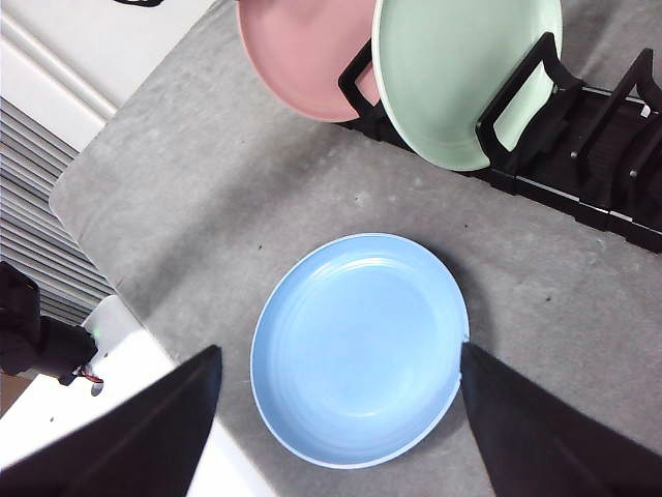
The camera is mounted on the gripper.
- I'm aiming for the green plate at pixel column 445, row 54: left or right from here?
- Right
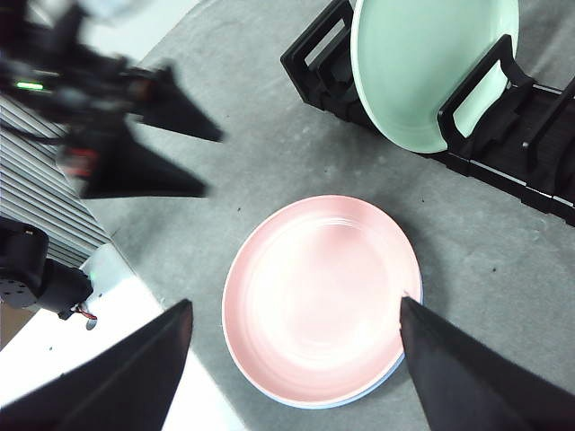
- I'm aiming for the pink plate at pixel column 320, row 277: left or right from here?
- Right
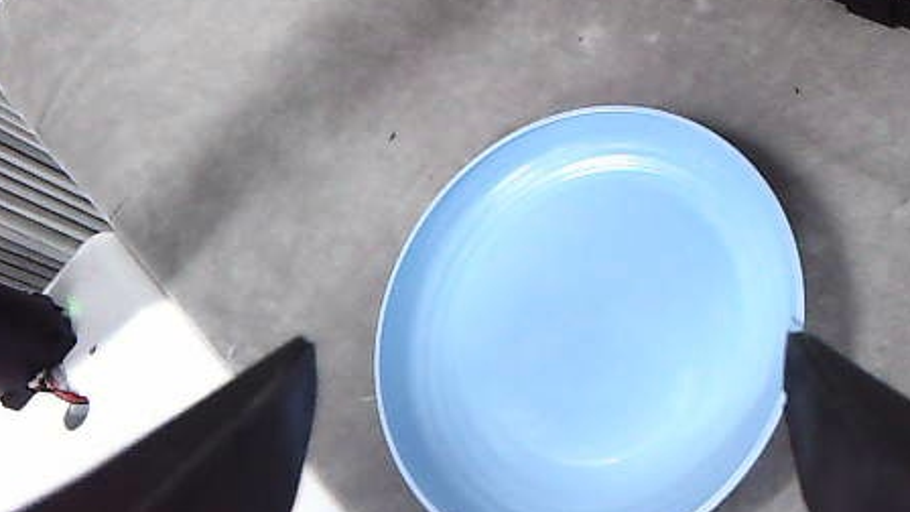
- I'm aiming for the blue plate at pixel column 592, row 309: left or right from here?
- Right
